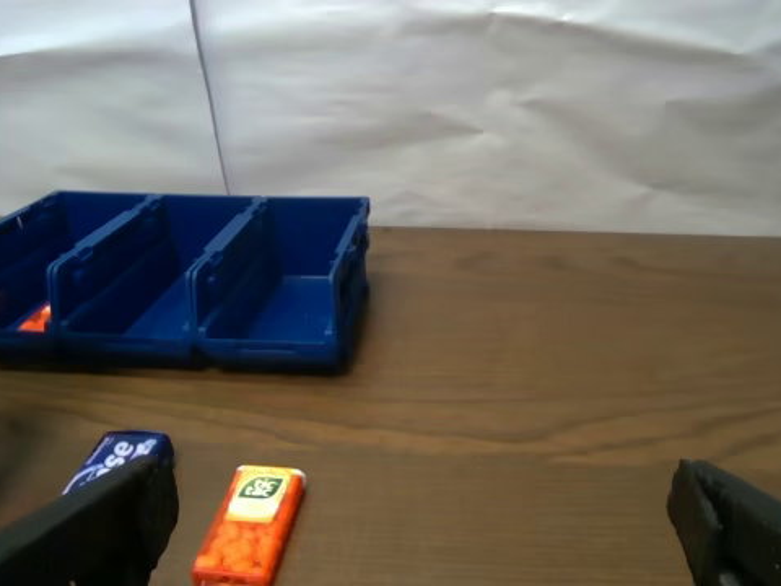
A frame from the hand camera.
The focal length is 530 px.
### With respect to the orange box at pixel 241,552, where is the blue plastic tray at pixel 274,274 in depth from the camera: closer or farther?
1. farther 2. closer
1

### On the screen, to get to the blue plastic tray at pixel 274,274, which vertical direction does the orange box at pixel 241,552 need to take?
1. down 2. up
2

### In image terms, is the needed movement of the blue plastic tray at pixel 274,274 to the left or to the right to align it with the gripper?
1. right 2. left
1

### with the orange box at pixel 241,552 stationary, does the gripper need to move left to line up with it?
1. No 2. Yes
2

